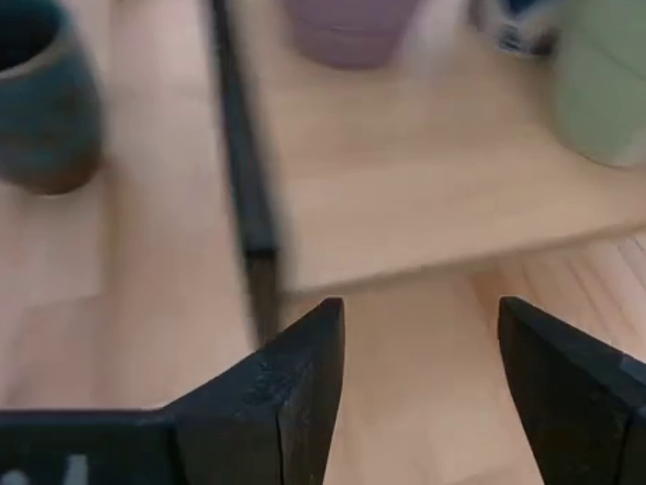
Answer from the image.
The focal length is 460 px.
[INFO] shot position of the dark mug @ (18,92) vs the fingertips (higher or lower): higher
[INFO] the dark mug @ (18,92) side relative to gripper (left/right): left
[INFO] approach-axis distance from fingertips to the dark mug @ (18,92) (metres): 0.158
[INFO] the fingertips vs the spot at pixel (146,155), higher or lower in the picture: lower
